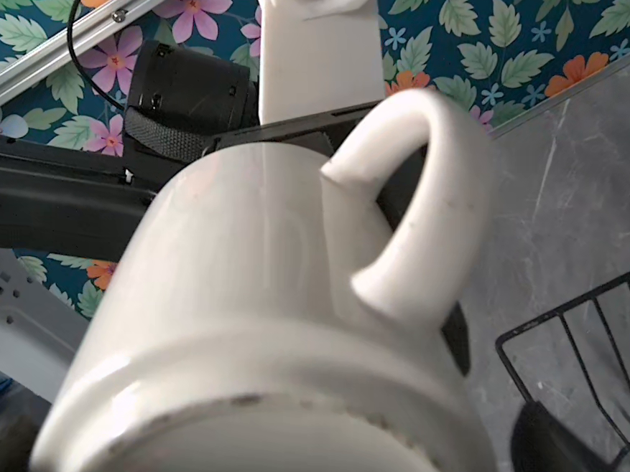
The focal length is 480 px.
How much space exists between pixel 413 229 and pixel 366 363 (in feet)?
0.082

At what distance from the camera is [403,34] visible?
25.12 inches

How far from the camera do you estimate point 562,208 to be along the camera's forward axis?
580 mm

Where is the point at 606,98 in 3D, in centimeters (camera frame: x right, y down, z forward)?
(37.1, -16.9, 64.9)

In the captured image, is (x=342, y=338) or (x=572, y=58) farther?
(x=572, y=58)

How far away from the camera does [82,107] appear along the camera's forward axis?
61.4 centimetres

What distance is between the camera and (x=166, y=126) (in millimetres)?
233

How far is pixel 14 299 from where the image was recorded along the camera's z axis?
1.103 ft

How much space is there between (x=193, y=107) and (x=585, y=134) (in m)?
0.558

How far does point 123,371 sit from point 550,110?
71.5 cm

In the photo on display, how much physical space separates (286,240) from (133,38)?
0.578 meters

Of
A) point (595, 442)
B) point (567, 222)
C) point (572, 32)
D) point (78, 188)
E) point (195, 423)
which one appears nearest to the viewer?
point (195, 423)

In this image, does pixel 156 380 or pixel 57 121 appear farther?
pixel 57 121

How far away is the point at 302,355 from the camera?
0.239 feet

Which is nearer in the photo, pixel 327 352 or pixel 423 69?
pixel 327 352

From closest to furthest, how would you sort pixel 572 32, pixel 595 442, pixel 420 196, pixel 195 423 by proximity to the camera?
pixel 195 423
pixel 420 196
pixel 595 442
pixel 572 32

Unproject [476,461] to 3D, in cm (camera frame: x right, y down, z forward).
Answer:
(2.5, 3.2, 8.6)

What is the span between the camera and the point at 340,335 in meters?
0.077

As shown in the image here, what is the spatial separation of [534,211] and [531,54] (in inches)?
9.32

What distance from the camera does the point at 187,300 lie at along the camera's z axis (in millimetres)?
80

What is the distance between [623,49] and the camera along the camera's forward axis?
2.347ft

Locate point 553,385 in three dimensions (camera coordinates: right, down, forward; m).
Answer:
(0.206, 0.118, 0.477)
